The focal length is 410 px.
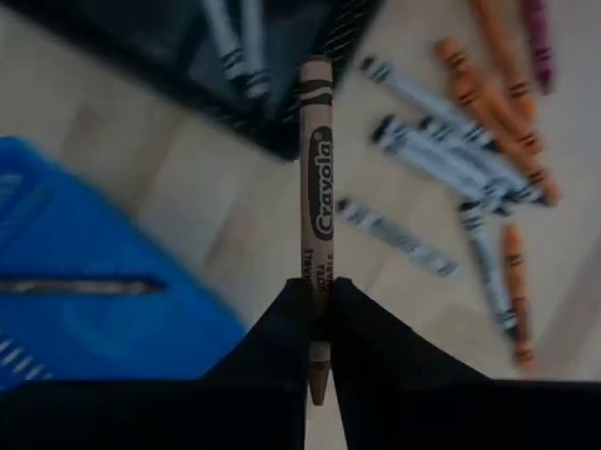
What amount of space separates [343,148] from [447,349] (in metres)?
0.135

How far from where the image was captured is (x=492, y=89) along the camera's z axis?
0.725ft

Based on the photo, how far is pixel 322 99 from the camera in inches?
3.96

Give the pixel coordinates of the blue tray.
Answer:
[24, 289]

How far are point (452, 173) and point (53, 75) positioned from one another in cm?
21.4

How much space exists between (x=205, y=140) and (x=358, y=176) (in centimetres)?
8.4

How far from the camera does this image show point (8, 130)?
0.643 feet

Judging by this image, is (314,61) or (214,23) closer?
(314,61)

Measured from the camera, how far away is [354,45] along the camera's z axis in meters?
0.177

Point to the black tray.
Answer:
(189,46)

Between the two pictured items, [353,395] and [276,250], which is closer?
[353,395]

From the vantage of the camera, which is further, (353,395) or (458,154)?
(458,154)

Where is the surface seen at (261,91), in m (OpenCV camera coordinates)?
(-0.020, -0.067, 0.205)

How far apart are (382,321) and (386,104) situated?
168mm

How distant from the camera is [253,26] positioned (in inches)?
7.83

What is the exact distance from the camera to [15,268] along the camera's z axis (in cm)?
20.7

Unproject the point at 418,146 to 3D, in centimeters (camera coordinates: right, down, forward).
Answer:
(6.3, -4.2, 22.1)

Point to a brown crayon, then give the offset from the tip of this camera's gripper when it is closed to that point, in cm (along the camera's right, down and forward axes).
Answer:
[314,188], offset (-0.1, -2.8, -1.0)

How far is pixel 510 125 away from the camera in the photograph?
0.226 metres

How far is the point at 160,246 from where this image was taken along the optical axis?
216mm
